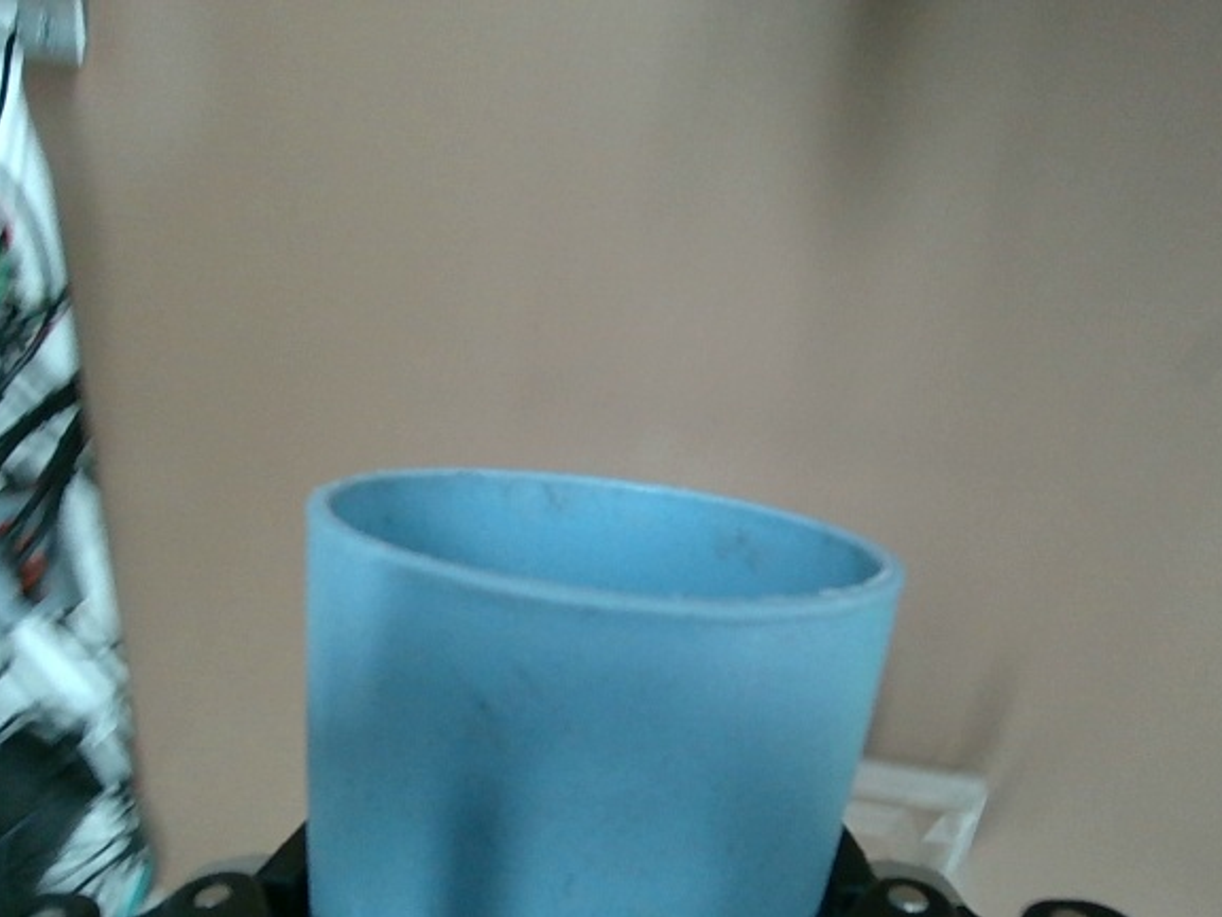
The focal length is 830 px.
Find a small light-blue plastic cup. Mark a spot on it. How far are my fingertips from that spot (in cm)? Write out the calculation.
Where the fingertips would meet: pixel (580, 829), depth ≈ 16.4 cm
Small light-blue plastic cup: pixel (595, 688), depth ≈ 7.8 cm
Ahead = object depth - fingertip depth = 7.8 - 16.4 = -8.6 cm
Right of the fingertips ≈ 0.7 cm
Down from the fingertips ≈ -4.6 cm
Total distance = √(ahead² + right² + down²) = √((-8.6)² + 0.7² + (-4.6)²) = 9.8 cm
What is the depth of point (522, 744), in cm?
8.0
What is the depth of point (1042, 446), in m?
0.46
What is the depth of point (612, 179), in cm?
44.9
